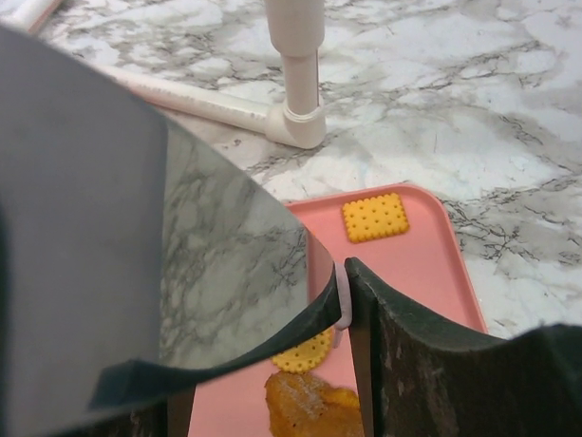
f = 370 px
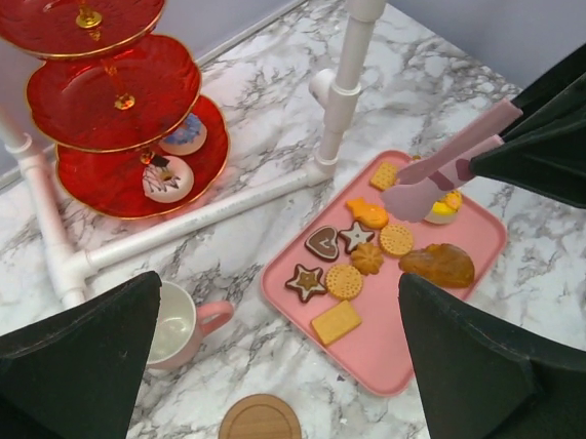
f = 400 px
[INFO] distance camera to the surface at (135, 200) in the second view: 0.560 meters
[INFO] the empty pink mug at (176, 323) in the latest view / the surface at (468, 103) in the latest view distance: 0.584 meters
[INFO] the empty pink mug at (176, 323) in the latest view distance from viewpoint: 0.477 meters
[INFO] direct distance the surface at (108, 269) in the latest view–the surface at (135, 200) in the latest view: 0.103 meters
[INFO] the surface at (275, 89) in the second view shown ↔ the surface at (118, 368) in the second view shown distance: 0.616 meters
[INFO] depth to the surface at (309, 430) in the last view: 0.441 meters
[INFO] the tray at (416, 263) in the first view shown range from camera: 0.279 meters
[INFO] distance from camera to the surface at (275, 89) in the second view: 0.672 meters
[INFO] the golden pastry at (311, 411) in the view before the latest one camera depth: 0.237 meters
